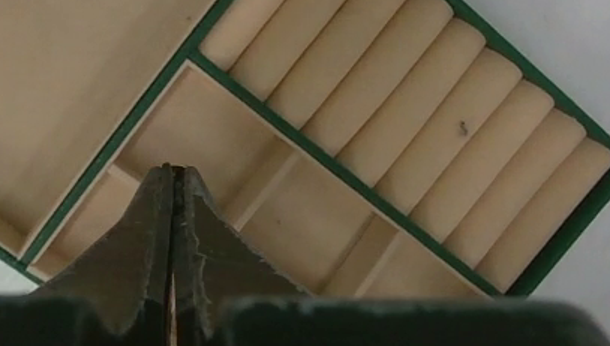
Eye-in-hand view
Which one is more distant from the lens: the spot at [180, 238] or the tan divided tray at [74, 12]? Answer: the tan divided tray at [74, 12]
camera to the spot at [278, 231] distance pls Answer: 0.235 meters
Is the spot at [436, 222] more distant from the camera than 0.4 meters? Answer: no
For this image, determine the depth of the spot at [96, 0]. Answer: 0.198 meters
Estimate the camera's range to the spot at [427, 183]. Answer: 0.230 meters
